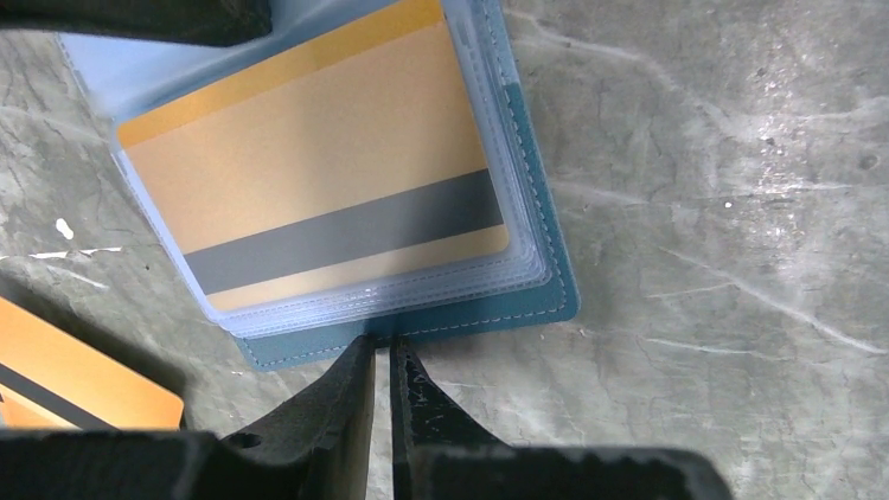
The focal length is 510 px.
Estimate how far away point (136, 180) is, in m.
0.131
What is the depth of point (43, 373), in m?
0.193
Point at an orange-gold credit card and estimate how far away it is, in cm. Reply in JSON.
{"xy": [309, 165], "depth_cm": 12.1}
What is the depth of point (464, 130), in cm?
11.1
